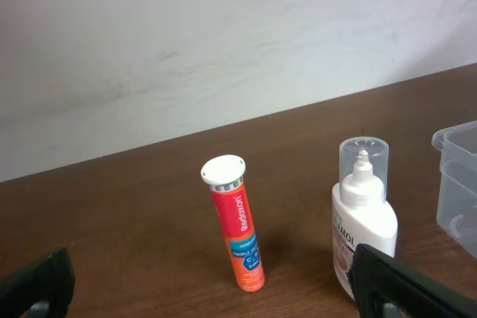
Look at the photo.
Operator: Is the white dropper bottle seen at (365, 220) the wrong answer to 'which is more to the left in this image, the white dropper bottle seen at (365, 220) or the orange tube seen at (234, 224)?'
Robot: Yes
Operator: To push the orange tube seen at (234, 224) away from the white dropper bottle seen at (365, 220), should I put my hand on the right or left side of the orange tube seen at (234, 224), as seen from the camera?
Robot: Right
